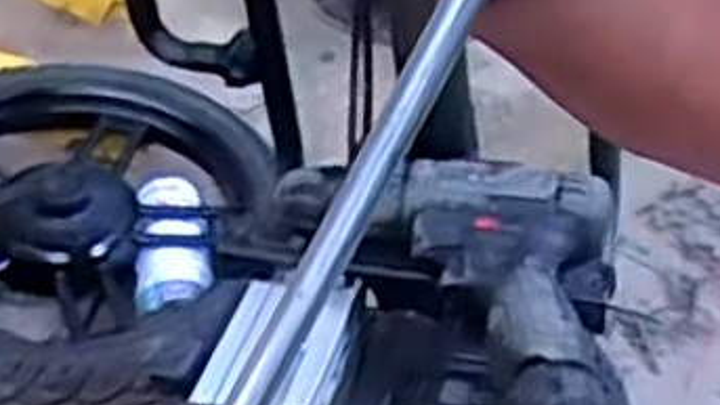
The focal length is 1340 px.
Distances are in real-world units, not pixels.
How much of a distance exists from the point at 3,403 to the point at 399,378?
1.282 feet

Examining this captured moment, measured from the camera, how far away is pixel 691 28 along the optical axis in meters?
0.179

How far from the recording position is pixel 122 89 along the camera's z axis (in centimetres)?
133.7

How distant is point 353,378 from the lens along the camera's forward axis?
77.7cm

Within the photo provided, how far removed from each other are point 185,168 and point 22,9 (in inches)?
14.36

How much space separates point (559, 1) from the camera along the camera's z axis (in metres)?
0.187

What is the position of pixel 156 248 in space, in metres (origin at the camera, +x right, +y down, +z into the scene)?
(-0.180, 0.040, 1.217)

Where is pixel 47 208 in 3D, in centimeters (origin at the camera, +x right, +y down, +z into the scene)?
(-26.6, 0.4, 117.3)

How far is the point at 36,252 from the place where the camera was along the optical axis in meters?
1.158

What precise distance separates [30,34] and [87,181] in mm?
521

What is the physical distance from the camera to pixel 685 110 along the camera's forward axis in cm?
18.4

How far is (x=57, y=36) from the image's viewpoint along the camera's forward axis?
1653 mm

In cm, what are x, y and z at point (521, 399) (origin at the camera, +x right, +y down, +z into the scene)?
(7.8, 9.5, 64.9)

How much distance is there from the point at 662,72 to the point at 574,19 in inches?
0.58

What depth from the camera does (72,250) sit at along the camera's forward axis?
1.168 m

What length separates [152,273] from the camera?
119.6cm
